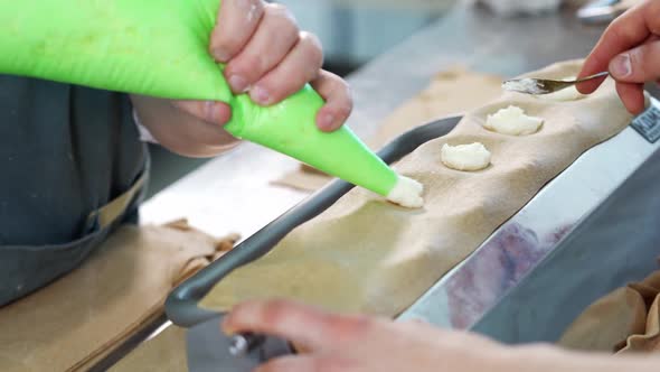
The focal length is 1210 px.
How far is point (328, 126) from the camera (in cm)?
87.0
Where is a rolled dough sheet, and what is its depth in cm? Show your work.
Pixel: (433, 233)
Edge pixels: (205, 307), (618, 102)
Span in the image = sqrt((618 - 205)^2 + (307 - 102)^2) = 461 px
Physical span ≈ 33.0 cm
Depth = focal length * physical span / span in the image = 1210 * 33.0 / 461 = 86.6 cm
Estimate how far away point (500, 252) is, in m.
0.85
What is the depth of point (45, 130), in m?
1.07
